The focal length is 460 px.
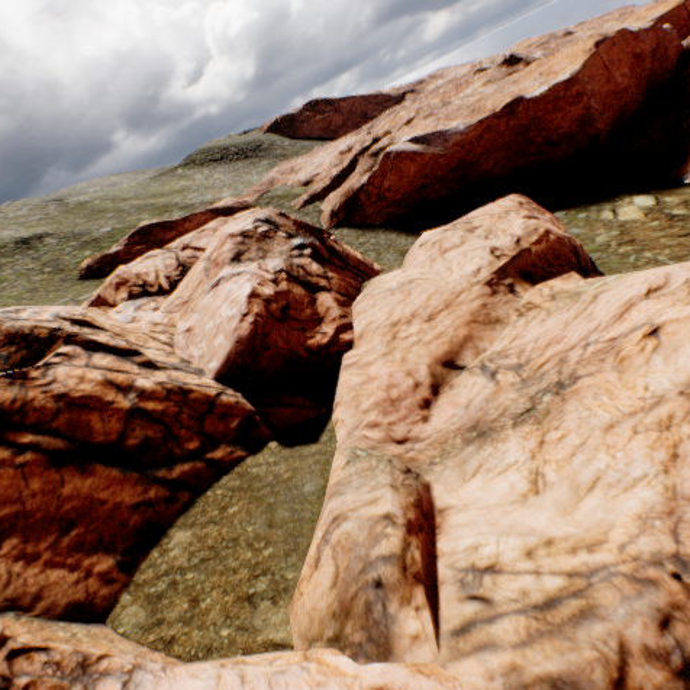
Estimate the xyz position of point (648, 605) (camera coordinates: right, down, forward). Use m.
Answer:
(5.68, 4.86, 9.27)

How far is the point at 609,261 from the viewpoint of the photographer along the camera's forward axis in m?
26.2

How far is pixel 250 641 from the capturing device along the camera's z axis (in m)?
12.2

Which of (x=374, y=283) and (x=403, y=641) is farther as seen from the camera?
(x=374, y=283)

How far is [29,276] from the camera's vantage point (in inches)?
1598

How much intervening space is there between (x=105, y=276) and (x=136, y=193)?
99.3 feet

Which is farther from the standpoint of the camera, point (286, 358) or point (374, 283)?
point (374, 283)

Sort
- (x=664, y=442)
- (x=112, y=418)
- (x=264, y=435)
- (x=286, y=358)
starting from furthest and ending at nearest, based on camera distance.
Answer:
(x=286, y=358) > (x=264, y=435) > (x=112, y=418) > (x=664, y=442)

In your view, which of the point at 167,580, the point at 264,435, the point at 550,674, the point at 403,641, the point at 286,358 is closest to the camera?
the point at 550,674

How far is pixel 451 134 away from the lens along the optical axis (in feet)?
121

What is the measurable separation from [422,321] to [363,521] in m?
10.7

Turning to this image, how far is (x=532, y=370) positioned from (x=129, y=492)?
14.2 m

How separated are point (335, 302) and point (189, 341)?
764 centimetres

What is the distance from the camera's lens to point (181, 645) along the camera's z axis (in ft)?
40.6

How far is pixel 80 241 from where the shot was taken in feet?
152

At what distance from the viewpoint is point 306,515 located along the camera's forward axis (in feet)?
49.2

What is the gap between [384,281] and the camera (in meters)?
24.2

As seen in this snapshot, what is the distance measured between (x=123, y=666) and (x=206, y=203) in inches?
1918

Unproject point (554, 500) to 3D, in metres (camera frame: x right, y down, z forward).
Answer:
(5.21, 3.87, 12.09)

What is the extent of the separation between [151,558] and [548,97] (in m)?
41.1

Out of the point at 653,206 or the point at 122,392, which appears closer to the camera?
the point at 122,392

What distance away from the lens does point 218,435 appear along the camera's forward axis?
1773 cm

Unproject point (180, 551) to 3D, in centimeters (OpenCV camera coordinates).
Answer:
(-520, 646, 1464)
